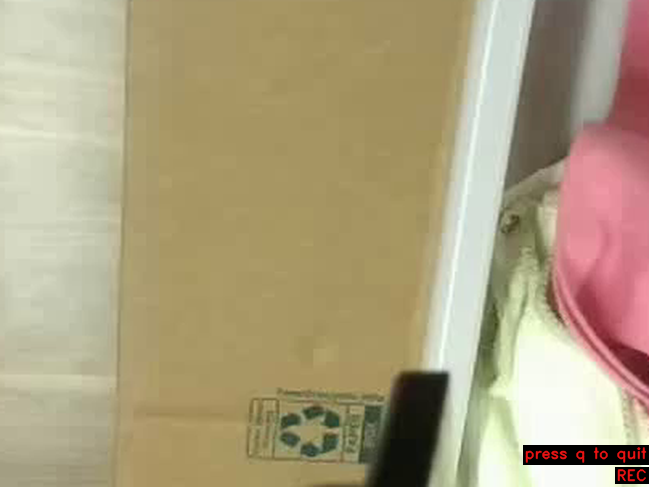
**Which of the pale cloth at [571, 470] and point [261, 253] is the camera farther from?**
point [261, 253]

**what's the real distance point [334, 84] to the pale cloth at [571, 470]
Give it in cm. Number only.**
15

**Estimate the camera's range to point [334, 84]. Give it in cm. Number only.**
41

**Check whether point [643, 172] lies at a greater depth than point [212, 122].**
no

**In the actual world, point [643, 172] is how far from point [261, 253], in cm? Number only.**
16

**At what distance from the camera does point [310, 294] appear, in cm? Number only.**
44

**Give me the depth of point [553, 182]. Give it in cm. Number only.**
40

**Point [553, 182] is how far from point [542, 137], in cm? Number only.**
2

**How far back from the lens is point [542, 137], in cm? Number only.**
41

